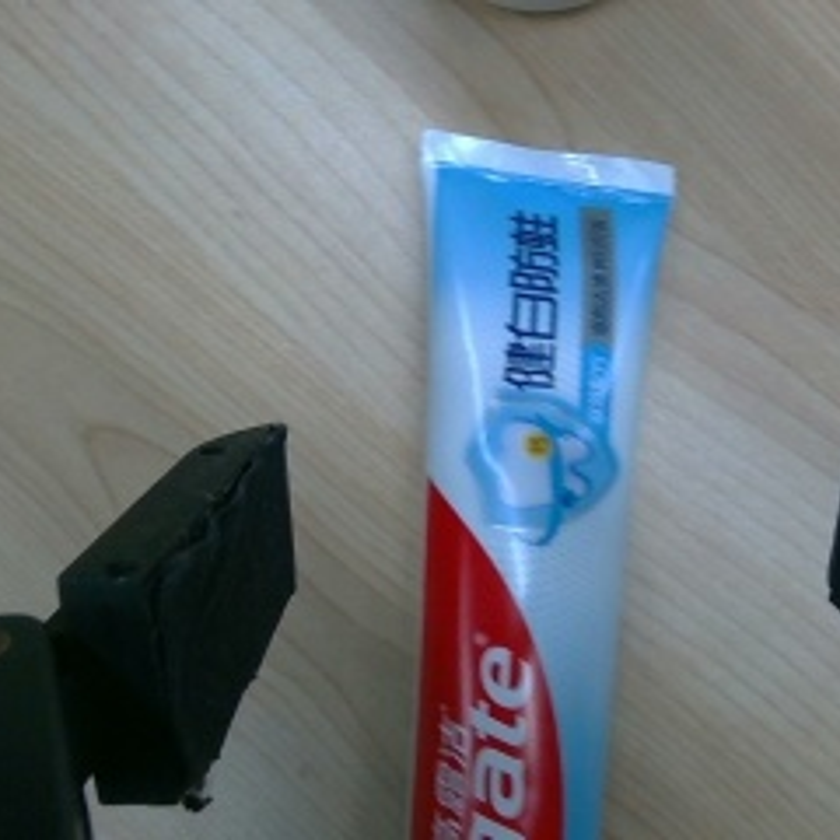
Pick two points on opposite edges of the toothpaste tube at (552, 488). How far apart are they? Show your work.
True size ≈ 4.0 cm
Endpoints: (432, 486), (628, 490)
Apparent size = √((628 - 432)² + (490 - 486)²) = 196 px
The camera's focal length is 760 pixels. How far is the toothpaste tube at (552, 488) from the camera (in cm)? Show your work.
Distance = focal length · true size / apparent size = 760 · 4.0 / 196 = 15.5 cm
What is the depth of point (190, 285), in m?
0.173
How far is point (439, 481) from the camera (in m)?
0.152
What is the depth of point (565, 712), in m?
0.144
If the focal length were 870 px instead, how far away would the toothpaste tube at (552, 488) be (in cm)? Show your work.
Distance = focal length · true size / apparent size = 870 · 4.0 / 196 = 17.8 cm
